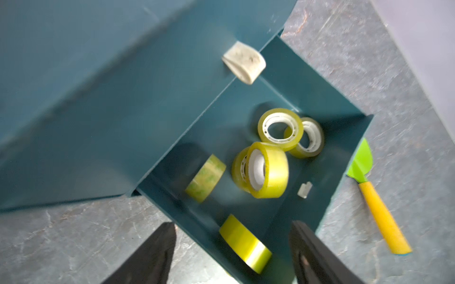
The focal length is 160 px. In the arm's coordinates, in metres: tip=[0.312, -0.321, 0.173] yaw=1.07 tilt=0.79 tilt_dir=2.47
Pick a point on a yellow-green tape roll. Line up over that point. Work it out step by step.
Yellow-green tape roll: at (248, 247)
Going straight down, the gripper lands at: (213, 209)
Gap right in the picture ~ 0.029 m
Gap up in the picture ~ -0.025 m
Picture right, in the arm's axes = (cos(yaw), sin(yaw)) = (cos(1.07), sin(1.07)) = (0.480, 0.877)
Picture up, in the arm's axes = (-sin(yaw), cos(yaw)) = (-0.877, 0.480)
Move = gap right * picture right + gap up * picture up = 0.029 * (0.480, 0.877) + (-0.025) * (-0.877, 0.480) = (0.036, 0.013) m
New position = tip + move = (0.312, -0.321) + (0.036, 0.013) = (0.348, -0.308) m
Length of the move = sqrt(0.036**2 + 0.013**2) = 0.038 m
Lined up before the move (within 0.02 m)? 0.038 >= 0.02, so no
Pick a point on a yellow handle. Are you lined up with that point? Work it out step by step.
Yellow handle: at (395, 240)
Going straight down, the gripper lands at: (213, 209)
Gap right in the picture ~ 0.272 m
Gap up in the picture ~ -0.044 m
Picture right, in the arm's axes = (cos(yaw), sin(yaw)) = (cos(1.07), sin(1.07)) = (0.480, 0.877)
Picture up, in the arm's axes = (-sin(yaw), cos(yaw)) = (-0.877, 0.480)
Move = gap right * picture right + gap up * picture up = 0.272 * (0.480, 0.877) + (-0.044) * (-0.877, 0.480) = (0.169, 0.217) m
New position = tip + move = (0.312, -0.321) + (0.169, 0.217) = (0.481, -0.104) m
Length of the move = sqrt(0.169**2 + 0.217**2) = 0.275 m
Lined up (within 0.02 m)? 0.275 >= 0.02, so no
